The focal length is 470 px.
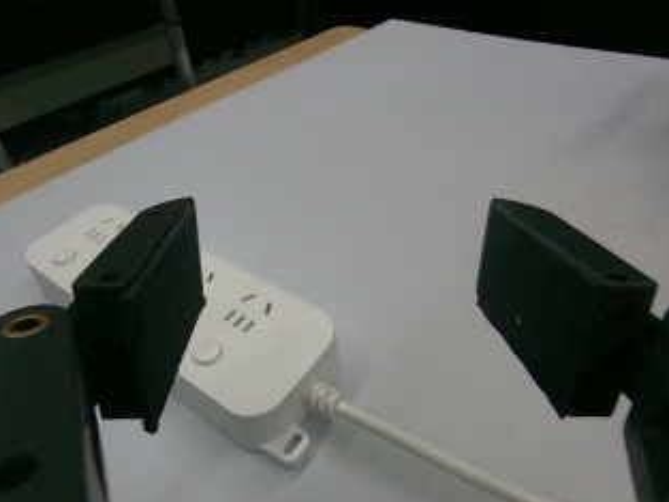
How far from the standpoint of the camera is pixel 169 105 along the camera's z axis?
1.819 ft

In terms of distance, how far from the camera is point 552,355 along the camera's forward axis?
0.085 metres

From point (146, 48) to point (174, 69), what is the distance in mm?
163

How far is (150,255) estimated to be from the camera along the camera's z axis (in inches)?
3.20

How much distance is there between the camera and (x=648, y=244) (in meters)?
0.304

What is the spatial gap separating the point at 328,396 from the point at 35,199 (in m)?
0.322

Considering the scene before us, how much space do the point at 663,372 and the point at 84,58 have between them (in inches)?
76.59

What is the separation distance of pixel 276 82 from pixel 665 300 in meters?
0.439

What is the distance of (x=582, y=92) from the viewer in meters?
0.474

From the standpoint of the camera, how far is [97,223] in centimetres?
30.0

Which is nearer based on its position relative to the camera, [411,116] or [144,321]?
[144,321]

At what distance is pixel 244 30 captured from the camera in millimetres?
2115

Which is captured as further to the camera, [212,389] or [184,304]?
[212,389]

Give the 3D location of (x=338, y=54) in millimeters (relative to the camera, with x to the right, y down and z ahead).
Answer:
(5, -260, 614)

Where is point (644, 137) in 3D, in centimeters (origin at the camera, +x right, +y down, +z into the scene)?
(26.1, -9.6, 40.4)

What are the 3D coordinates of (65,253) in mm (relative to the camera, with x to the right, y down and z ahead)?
(-166, 1, 276)

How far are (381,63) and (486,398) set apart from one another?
463 mm

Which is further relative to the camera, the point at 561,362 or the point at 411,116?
the point at 411,116

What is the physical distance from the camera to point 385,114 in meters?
0.466

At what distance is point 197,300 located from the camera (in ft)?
0.340

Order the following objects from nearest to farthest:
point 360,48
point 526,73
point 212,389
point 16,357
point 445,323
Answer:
point 16,357 → point 212,389 → point 445,323 → point 526,73 → point 360,48

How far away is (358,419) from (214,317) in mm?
88

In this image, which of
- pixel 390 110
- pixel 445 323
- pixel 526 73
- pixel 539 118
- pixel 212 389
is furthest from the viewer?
pixel 526 73
